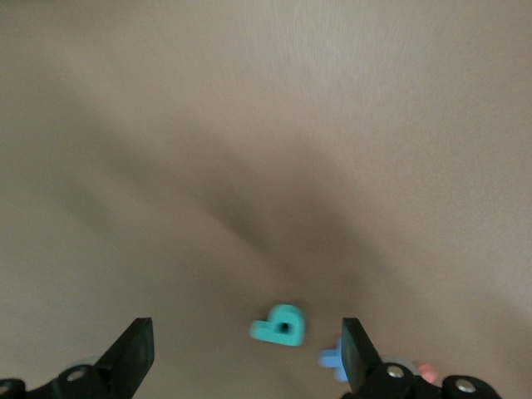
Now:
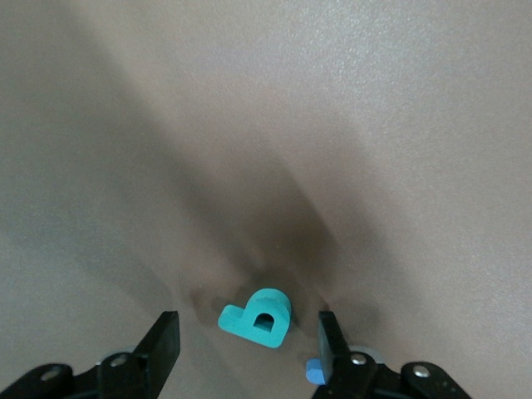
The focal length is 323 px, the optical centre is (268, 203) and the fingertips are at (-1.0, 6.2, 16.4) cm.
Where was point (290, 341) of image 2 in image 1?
[307, 339]
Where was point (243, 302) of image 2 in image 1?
[266, 316]
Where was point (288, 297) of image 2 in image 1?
[301, 308]
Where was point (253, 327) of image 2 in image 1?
[275, 333]
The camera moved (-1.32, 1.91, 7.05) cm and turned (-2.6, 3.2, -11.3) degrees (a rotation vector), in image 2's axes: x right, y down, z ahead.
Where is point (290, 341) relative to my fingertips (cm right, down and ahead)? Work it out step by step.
Match in image 1: (307, 339)
Lens distortion: small
Corrected for the turn = (307, 339) rotated by (2.6, -3.2, 11.3) degrees = (263, 325)
Parallax in x = 263 − 290 = -27 px
Pixels from centre = 263 − 268 = -5 px
Depth = (focal length × move right − pixels from centre × move ahead) ÷ parallax = (323 × (-1.32) − (-5) × 7.05) ÷ (-27) = (-426.36 − (-35.25)) ÷ (-27) = -391.11 ÷ (-27) = 14.5 cm
Right of the camera = (x − centre x) × depth ÷ focal length = (290 − 268) × 14.5 ÷ 323 = 1.0 cm
Down from the camera = (y − centre y) × depth ÷ focal length = (341 − 203) × 14.5 ÷ 323 = 6.2 cm
Offset = (right, down, depth) − fingertips = (1.0, 6.2, 14.5) − (-1.0, 6.2, 16.4) = (2.0, 0.0, -1.9) cm
If I closed now, would that point be between the fingertips? maybe
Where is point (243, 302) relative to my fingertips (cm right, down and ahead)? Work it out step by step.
Match in image 1: (266, 316)
Lens distortion: small, but the shift is too small to rely on once the turn is undone
Depth ≈ 15.1 cm
Right of the camera = (x − centre x) × depth ÷ focal length = (243 − 268) × 15.1 ÷ 323 = -1.2 cm
Down from the camera = (y − centre y) × depth ÷ focal length = (302 − 203) × 15.1 ÷ 323 = 4.6 cm
Offset = (right, down, depth) − fingertips = (-1.2, 4.6, 15.1) − (-1.0, 6.2, 16.4) = (-0.2, -1.6, -1.3) cm
If I closed now, would that point be between the fingertips? maybe
